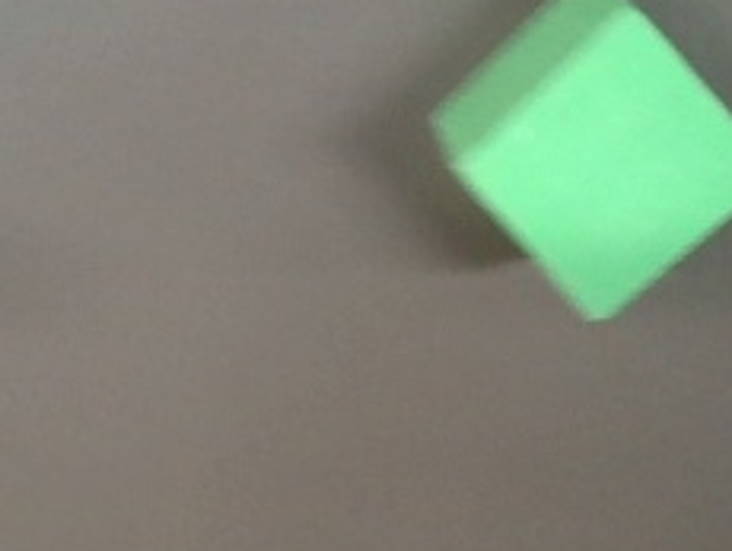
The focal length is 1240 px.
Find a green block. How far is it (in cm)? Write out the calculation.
Location: (580, 135)
Opposite edges: (507, 228), (690, 65)
Span in the image = sqrt((690 - 507)**2 + (228 - 65)**2) = 245 px
Real span ~ 6.0 cm
Depth = focal length * real span / span in the image = 1240 * 6.0 / 245 = 30.4 cm
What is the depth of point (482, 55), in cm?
37.1
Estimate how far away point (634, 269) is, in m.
0.326
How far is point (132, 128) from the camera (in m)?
0.388
